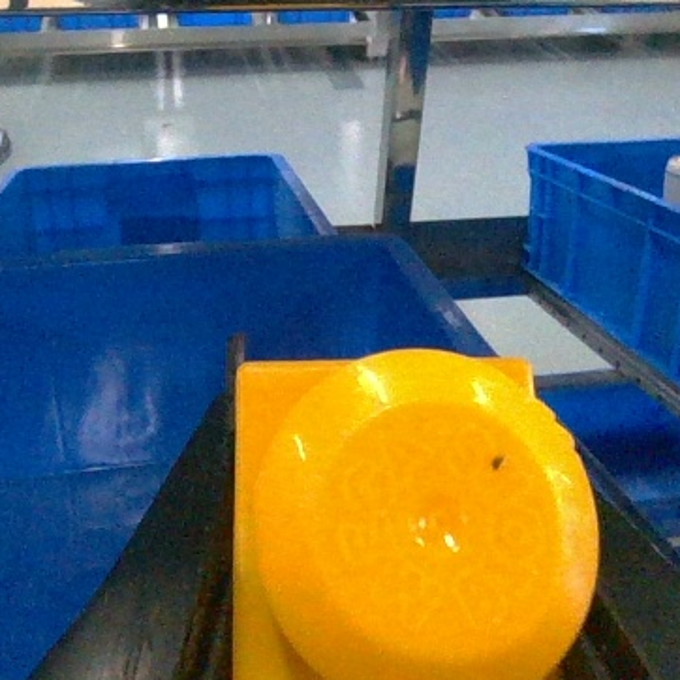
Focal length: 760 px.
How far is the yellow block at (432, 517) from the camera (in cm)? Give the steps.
Real span ≈ 3.1 cm
Edge pixels: (235, 517), (596, 517)
Apparent span = 596 - 235 = 361 px
Depth = focal length · real span / apparent span = 760 · 3.1 / 361 = 6.5 cm
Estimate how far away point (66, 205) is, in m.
0.970
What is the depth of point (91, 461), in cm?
57.8
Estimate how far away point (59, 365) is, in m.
0.549
